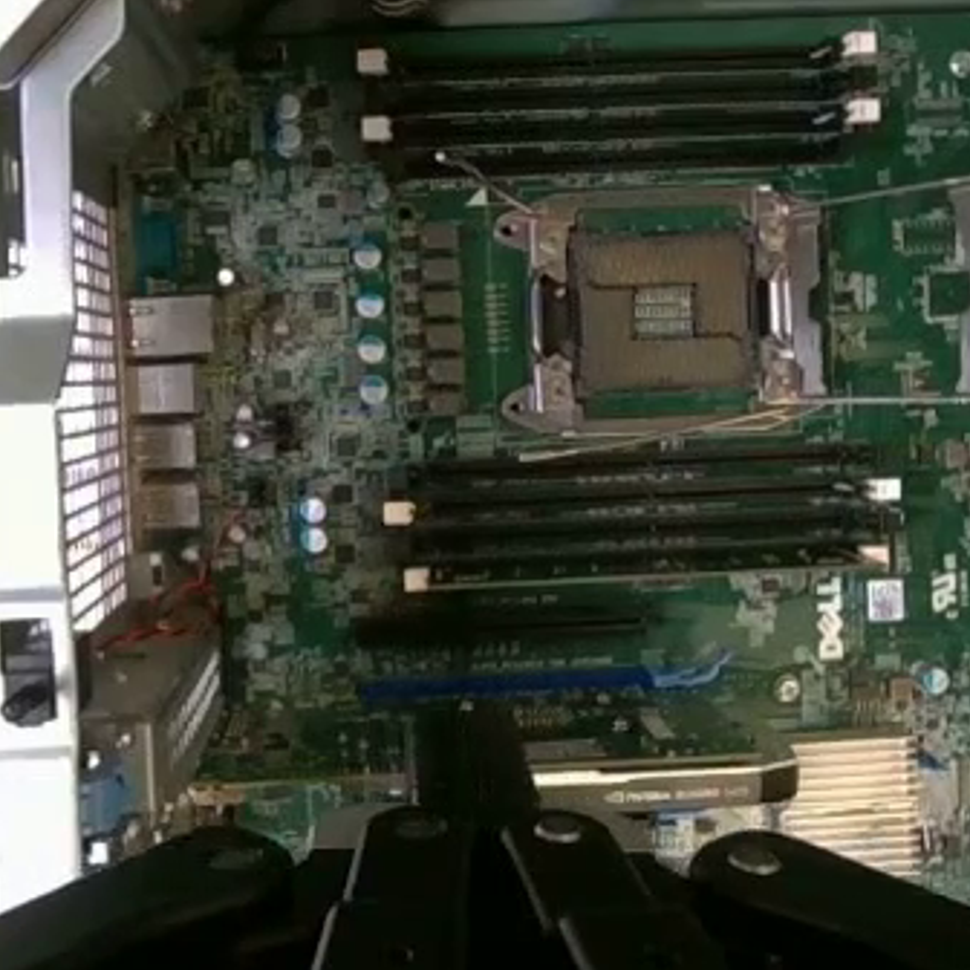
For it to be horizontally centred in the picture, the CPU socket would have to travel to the left.
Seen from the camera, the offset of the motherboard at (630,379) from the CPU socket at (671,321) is 0.013 metres left, 0.018 metres down and 0.000 metres back.
